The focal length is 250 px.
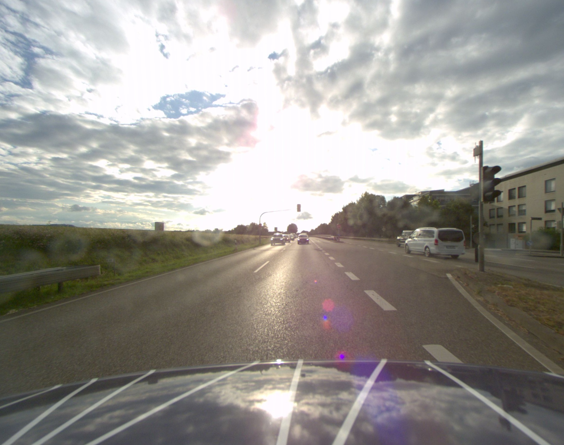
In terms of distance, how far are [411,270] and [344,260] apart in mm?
4854

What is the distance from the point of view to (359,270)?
1022cm

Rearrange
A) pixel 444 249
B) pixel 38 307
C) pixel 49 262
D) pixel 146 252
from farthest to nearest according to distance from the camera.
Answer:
pixel 146 252 → pixel 444 249 → pixel 49 262 → pixel 38 307

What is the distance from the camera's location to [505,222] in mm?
47391

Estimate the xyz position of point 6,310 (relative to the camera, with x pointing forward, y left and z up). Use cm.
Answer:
(630, 649, -210)

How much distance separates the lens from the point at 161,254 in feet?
59.8

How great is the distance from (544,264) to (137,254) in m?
24.5

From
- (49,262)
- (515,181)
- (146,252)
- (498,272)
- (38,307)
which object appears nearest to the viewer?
(38,307)

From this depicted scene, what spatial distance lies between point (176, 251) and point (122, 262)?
6389 millimetres

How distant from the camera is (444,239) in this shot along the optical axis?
13141 mm

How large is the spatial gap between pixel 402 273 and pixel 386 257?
6.84 m

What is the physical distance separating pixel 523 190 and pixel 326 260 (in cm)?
5416

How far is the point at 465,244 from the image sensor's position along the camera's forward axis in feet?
42.2

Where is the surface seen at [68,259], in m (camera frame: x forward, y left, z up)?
(11.83, 9.49, -1.70)

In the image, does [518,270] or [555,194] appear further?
[555,194]

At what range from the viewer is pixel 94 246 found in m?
13.7

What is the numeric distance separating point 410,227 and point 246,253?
124ft

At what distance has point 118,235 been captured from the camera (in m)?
16.0

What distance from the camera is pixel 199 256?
20999mm

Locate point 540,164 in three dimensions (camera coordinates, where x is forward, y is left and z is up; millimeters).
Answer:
(44901, -50740, 11292)

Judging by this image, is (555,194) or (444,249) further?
(555,194)

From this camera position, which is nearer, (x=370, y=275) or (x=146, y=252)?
(x=370, y=275)

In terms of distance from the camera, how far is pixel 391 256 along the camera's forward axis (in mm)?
15825
